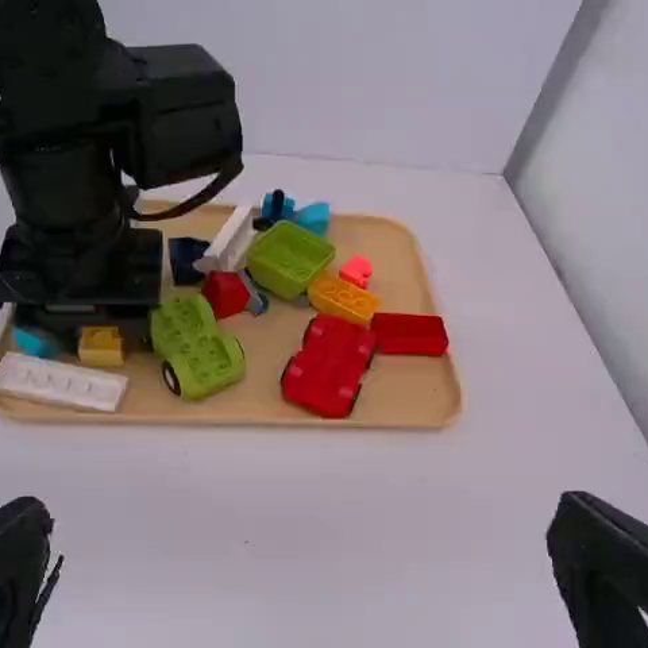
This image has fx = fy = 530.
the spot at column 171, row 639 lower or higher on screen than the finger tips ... Lower.
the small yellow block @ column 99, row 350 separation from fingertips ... 348 millimetres.
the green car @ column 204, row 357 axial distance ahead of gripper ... 298 millimetres.
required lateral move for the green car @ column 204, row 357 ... Left.
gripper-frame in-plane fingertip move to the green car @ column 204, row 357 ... 78 millimetres to the left, then 129 millimetres down.
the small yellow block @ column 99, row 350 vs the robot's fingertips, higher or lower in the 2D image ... Higher.
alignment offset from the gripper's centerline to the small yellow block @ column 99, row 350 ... 156 millimetres to the left, then 118 millimetres down.
